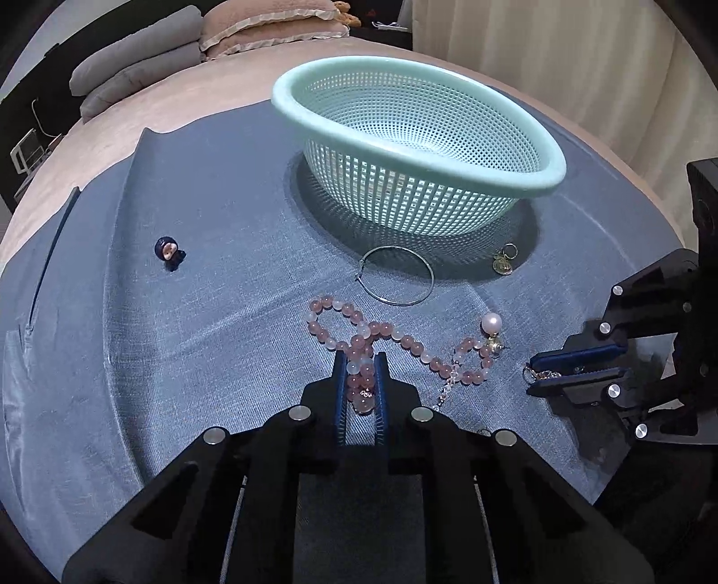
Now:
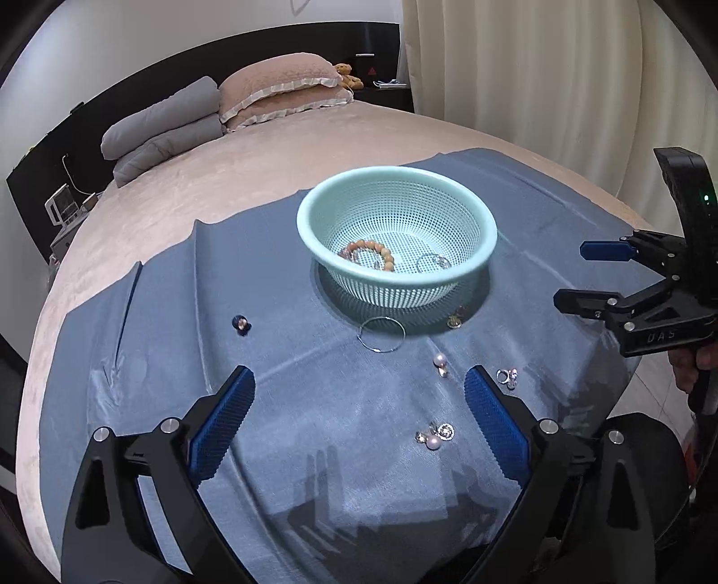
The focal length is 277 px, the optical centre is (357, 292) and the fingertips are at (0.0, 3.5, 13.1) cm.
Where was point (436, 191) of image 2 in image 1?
[471, 99]
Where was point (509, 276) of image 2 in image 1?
[556, 219]
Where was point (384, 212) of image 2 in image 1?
[397, 116]
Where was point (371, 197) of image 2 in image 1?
[382, 94]
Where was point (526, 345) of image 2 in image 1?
[591, 308]
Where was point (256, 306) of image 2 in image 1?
[196, 224]
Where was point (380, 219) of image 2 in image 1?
[390, 124]
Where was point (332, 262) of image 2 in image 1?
[325, 129]
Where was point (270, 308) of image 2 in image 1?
[219, 227]
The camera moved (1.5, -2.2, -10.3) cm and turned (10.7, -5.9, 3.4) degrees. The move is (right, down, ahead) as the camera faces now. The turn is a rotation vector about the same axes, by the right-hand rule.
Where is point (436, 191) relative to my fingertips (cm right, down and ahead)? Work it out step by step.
Same point in image 1: (471, 99)
Lens distortion: too large to triangulate
Estimated depth ≈ 31.6 cm
Right of the camera ≈ 9.7 cm
Down from the camera ≈ -12.4 cm
Offset = (right, down, depth) - fingertips = (9.7, -12.4, 31.6) - (0.0, 3.5, 13.1) = (9.7, -15.9, 18.5) cm
Between the fingers? no
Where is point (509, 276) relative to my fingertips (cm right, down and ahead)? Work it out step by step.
Same point in image 1: (556, 219)
Lens distortion: too large to triangulate
Estimated depth ≈ 28.8 cm
Right of the camera ≈ 17.8 cm
Down from the camera ≈ -1.9 cm
Offset = (right, down, depth) - fingertips = (17.8, -1.9, 28.8) - (0.0, 3.5, 13.1) = (17.8, -5.4, 15.7) cm
Between the fingers? no
